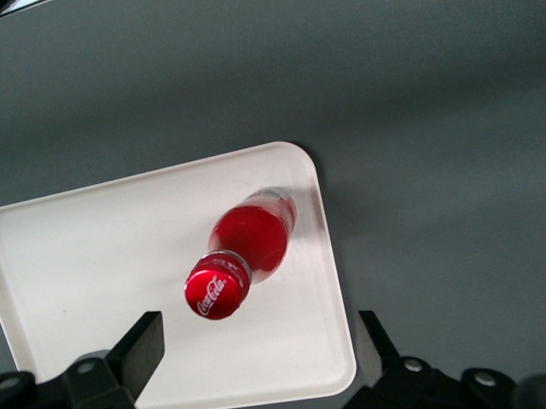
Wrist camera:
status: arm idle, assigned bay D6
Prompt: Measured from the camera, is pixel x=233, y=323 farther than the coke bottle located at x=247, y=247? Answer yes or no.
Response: Yes

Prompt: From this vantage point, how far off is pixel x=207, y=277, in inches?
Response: Roughly 5.7 in

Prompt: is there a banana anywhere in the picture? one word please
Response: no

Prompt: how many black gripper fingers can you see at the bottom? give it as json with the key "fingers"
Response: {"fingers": 2}

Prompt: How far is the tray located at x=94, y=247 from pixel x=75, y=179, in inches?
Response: Roughly 2.9 in

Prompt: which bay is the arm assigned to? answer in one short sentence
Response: the arm is assigned to bay D6.

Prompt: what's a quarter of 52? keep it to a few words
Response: it's 13

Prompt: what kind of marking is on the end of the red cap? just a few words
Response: white cursive logo lettering

